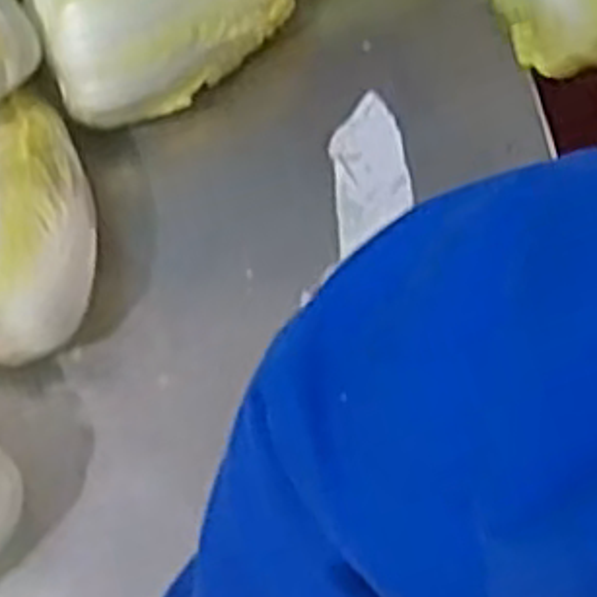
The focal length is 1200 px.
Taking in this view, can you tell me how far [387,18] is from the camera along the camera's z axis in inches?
31.16

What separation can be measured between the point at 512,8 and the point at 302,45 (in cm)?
14.4

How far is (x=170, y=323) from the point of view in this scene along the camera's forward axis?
741 mm

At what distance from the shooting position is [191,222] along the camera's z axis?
0.76m

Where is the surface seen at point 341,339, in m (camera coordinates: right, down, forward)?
(0.011, 0.010, 0.316)

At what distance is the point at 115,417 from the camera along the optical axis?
2.404 ft

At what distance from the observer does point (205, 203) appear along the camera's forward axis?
76.7cm

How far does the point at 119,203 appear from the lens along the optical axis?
0.77 metres

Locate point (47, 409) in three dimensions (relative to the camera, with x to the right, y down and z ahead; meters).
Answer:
(-0.146, 0.064, 0.736)

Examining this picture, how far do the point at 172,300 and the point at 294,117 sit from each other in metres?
0.14

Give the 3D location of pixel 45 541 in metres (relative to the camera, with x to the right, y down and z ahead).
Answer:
(-0.143, 0.137, 0.720)

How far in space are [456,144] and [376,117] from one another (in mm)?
54

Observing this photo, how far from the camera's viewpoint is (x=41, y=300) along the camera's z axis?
0.68 m

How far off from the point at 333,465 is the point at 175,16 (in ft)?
1.51

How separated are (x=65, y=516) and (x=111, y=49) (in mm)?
271

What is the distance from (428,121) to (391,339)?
488 mm

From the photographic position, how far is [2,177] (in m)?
0.68

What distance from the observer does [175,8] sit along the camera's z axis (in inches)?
28.19
